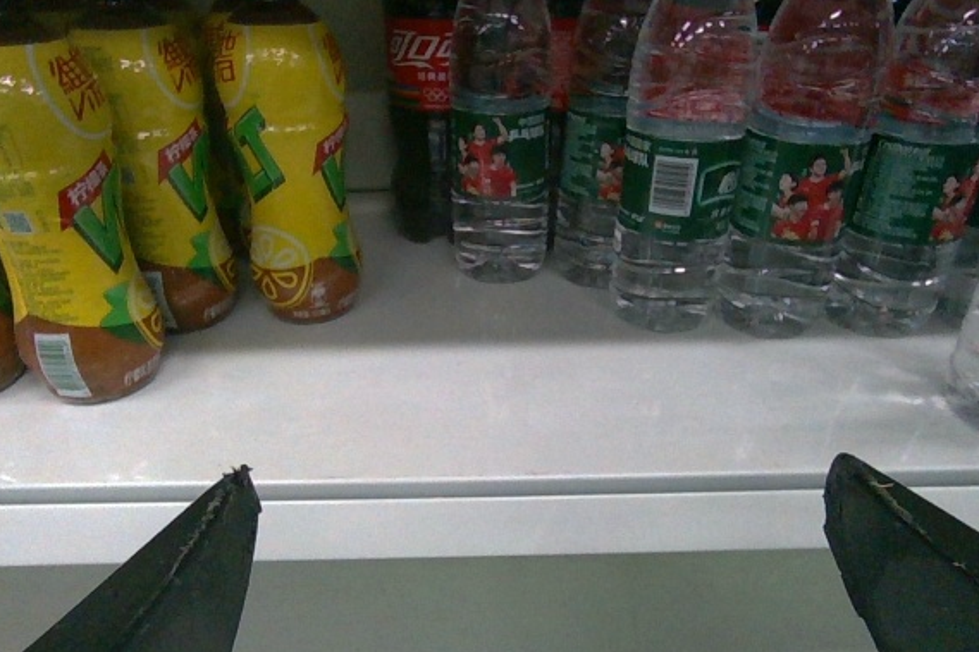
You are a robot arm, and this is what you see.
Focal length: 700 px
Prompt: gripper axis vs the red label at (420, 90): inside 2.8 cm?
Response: Nope.

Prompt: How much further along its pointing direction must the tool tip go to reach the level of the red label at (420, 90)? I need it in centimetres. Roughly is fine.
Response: 40

